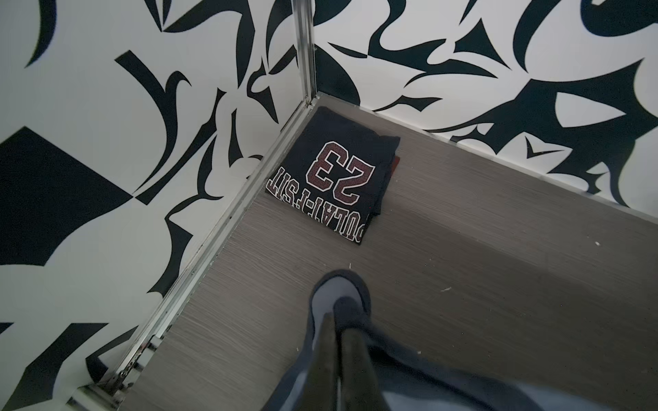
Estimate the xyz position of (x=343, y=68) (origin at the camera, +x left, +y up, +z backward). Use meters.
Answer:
(-0.021, 0.305, -0.578)

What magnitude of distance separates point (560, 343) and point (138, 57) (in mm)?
760

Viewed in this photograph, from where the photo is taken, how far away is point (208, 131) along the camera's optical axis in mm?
415

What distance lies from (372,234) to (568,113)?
17.70 inches

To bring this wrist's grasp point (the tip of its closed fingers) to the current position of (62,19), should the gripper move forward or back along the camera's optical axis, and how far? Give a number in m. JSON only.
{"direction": "forward", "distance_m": 0.116}

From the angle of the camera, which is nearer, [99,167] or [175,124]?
[99,167]

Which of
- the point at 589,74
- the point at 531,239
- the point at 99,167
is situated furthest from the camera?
the point at 531,239

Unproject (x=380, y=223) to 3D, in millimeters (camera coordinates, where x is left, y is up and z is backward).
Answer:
(-97, -50, -496)

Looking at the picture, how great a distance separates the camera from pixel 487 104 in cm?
50.7

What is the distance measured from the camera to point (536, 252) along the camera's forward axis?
1.570 feet

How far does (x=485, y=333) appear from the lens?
1.344 feet

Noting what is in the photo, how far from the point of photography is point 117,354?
1.319 ft

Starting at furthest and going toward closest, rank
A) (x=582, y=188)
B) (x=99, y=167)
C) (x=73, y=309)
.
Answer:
(x=582, y=188) → (x=73, y=309) → (x=99, y=167)

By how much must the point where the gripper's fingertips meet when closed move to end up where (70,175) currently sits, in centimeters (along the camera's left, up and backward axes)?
(29.9, 7.4, -16.5)

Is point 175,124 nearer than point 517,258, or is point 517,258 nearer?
point 175,124

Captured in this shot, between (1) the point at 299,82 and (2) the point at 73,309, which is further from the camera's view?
(1) the point at 299,82

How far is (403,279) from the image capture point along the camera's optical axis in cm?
44.6

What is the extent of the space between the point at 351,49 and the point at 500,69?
1.016 feet

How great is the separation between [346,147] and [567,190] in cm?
53.6

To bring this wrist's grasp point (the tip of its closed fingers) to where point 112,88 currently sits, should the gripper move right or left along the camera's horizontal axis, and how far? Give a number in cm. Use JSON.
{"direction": "left", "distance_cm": 25.6}

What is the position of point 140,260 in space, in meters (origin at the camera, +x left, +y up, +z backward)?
(0.327, -0.097, -0.385)

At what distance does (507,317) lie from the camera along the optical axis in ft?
1.39

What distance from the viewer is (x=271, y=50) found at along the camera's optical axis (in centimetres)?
47.8

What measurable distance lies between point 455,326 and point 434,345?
52 millimetres

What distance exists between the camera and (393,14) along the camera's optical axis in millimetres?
450

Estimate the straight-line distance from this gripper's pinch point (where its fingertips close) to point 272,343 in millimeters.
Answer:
367

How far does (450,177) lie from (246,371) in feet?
1.81
